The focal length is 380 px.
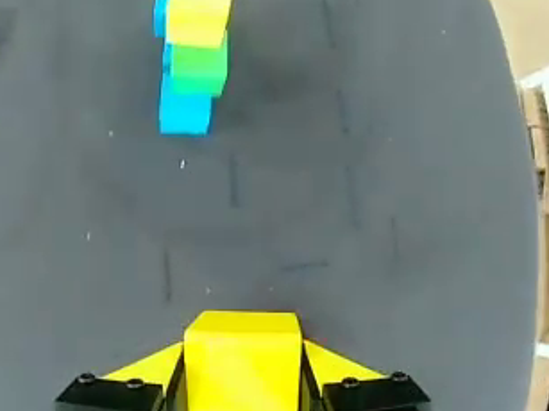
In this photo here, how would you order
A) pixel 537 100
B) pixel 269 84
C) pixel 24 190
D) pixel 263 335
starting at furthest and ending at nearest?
pixel 537 100 > pixel 269 84 > pixel 24 190 > pixel 263 335

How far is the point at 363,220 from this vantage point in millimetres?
265

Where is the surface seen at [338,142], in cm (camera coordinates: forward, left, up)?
(26.6, -4.6, 4.5)

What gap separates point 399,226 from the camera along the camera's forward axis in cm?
27.1

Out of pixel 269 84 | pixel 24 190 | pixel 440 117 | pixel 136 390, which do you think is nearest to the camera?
pixel 136 390

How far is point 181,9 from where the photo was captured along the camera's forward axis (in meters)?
0.16

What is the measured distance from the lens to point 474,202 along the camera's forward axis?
0.957 feet

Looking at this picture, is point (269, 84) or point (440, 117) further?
point (440, 117)

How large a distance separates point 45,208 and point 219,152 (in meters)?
0.12

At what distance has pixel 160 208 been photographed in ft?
0.76

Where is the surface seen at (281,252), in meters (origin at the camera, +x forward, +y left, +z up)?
(0.248, -0.005, -0.031)

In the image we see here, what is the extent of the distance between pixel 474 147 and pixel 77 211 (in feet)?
1.04

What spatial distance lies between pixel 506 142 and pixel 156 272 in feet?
1.07

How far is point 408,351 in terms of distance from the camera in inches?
10.39

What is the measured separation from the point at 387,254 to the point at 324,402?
8.25 inches

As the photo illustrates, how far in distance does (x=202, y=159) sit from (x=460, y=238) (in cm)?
21.2

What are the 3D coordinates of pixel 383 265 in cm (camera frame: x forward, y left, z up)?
(26.5, -7.9, -4.3)

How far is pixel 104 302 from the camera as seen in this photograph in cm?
21.7

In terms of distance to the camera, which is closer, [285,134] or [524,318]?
[285,134]

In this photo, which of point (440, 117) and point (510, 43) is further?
point (510, 43)

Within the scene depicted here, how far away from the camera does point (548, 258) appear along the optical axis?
122.6 cm

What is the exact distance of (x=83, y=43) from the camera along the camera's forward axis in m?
0.23

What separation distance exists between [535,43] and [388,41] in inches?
67.05
